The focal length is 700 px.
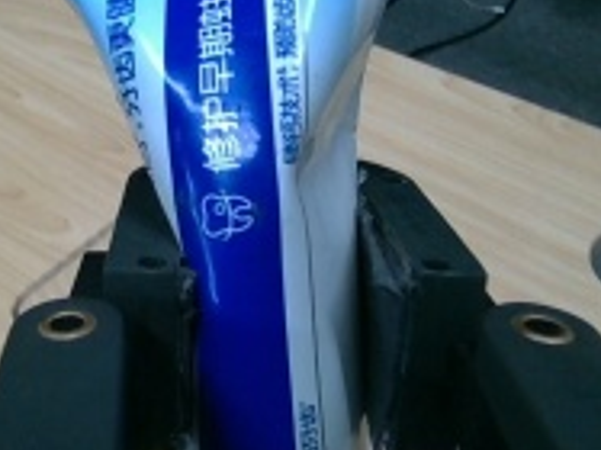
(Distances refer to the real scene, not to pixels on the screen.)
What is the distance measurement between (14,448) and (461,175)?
0.371 m

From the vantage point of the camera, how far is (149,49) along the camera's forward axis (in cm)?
7.4

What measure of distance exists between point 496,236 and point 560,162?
2.74 inches

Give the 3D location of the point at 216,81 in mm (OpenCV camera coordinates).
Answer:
(-9, -15, 73)

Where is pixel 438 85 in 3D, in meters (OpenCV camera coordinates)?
(0.086, -0.089, 0.453)

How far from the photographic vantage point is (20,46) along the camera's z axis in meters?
0.485

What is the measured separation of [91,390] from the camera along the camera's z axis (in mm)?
59

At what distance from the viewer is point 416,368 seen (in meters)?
0.078

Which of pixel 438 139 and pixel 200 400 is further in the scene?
pixel 438 139

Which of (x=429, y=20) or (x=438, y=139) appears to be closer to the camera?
(x=438, y=139)

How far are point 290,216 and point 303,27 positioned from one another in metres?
0.020

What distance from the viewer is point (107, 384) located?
6.1 cm

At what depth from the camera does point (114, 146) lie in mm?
419

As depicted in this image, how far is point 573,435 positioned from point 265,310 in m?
0.031

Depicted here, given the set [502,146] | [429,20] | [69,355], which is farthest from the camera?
[429,20]

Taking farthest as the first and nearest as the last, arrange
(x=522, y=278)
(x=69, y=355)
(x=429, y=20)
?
(x=429, y=20), (x=522, y=278), (x=69, y=355)

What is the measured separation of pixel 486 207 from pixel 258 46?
1.091ft

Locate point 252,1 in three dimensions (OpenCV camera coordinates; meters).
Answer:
(-0.005, -0.024, 0.073)

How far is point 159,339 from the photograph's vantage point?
7.5 centimetres

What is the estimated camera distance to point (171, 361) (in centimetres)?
7.5

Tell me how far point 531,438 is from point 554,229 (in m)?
0.337

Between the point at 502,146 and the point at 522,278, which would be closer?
the point at 522,278

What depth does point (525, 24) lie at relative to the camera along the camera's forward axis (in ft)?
5.175
